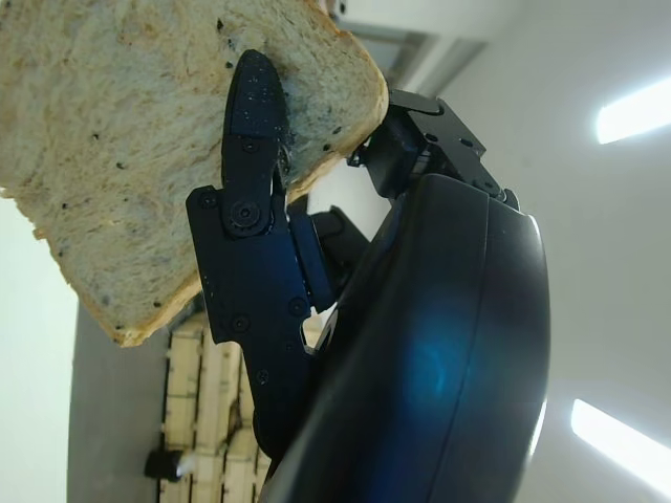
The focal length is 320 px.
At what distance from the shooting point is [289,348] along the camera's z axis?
7.2cm

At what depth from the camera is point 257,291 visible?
74mm

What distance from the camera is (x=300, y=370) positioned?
2.81 inches

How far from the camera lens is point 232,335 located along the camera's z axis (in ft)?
0.236
